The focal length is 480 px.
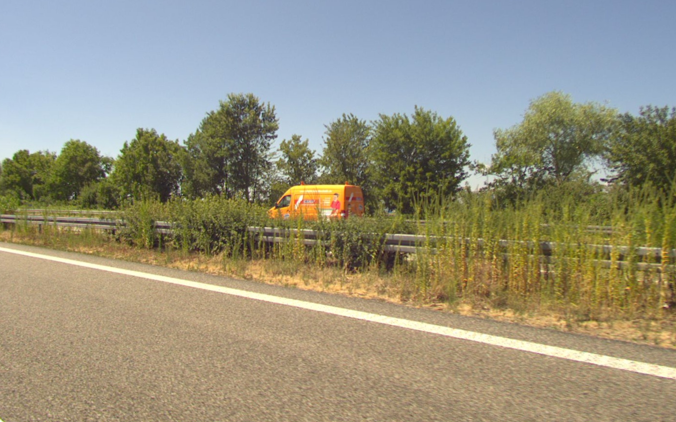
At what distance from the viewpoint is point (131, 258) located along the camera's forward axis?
37.4ft

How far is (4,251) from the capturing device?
508 inches

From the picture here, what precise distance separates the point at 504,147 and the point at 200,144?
25918 millimetres

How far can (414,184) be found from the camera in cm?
3247

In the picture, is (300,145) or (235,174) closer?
(300,145)

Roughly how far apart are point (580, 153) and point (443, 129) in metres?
8.37

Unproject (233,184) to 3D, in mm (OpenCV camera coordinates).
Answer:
(-9265, -2217, 41788)

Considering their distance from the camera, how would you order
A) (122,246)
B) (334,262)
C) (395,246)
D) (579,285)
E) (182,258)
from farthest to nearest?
(122,246)
(182,258)
(334,262)
(395,246)
(579,285)

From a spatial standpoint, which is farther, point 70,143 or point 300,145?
point 70,143

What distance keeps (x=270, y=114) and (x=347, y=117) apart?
733 cm

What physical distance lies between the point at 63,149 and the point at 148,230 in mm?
62204

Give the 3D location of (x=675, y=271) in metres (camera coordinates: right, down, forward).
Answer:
(4.00, 0.69, 6.23)

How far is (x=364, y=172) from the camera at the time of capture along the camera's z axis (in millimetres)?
36559

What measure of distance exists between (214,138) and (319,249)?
36.2 metres

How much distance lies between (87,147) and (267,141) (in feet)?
122

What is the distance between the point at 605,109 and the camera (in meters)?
31.6

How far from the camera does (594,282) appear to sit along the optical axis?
6.81 meters

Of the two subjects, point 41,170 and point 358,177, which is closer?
point 358,177

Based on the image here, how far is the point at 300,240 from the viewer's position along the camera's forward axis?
31.5 ft

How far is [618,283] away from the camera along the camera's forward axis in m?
6.31

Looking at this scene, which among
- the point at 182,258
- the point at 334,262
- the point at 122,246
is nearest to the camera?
the point at 334,262

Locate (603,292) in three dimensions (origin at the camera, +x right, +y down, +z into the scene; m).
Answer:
(3.09, 0.92, 6.08)

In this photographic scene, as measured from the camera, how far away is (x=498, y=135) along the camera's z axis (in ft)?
111
